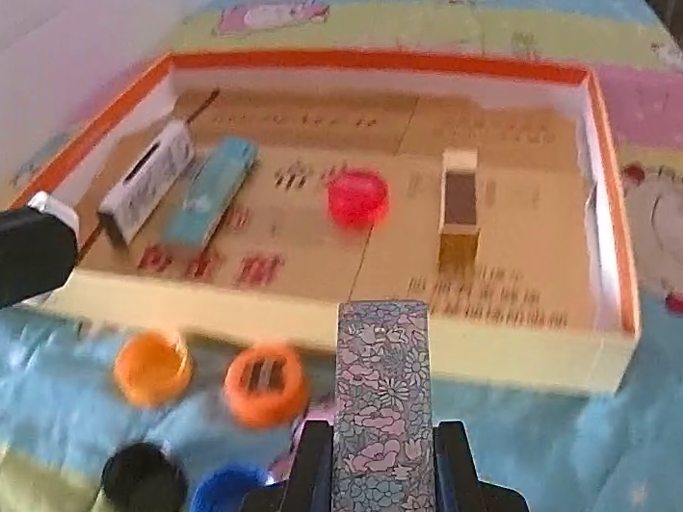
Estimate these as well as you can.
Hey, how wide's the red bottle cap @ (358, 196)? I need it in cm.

2.9 centimeters.

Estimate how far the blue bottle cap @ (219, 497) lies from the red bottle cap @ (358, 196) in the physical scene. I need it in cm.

15.5 centimeters.

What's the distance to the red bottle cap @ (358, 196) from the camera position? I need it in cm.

28.1 centimeters.

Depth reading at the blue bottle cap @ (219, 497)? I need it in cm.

18.2 centimeters.

